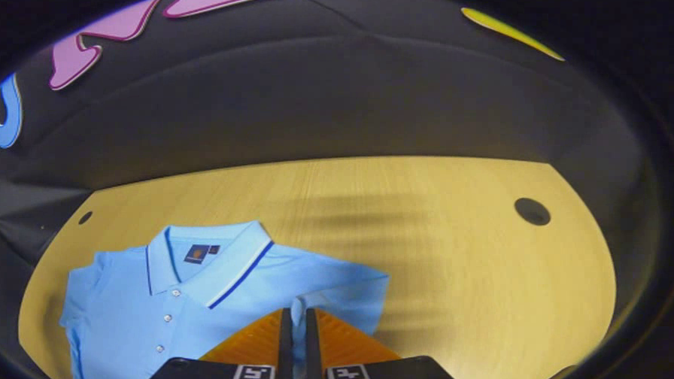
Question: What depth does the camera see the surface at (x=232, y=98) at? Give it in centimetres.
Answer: The depth is 28.3 cm.

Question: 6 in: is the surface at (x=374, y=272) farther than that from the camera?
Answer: Yes.

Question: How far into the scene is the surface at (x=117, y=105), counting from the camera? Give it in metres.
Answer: The depth is 0.236 m.

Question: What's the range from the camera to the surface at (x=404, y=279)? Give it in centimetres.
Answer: It's 21.5 cm away.

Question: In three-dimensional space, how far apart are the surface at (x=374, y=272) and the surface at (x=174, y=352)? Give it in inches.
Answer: About 8.9 in, straight-line.

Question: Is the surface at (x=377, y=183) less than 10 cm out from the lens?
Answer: No.

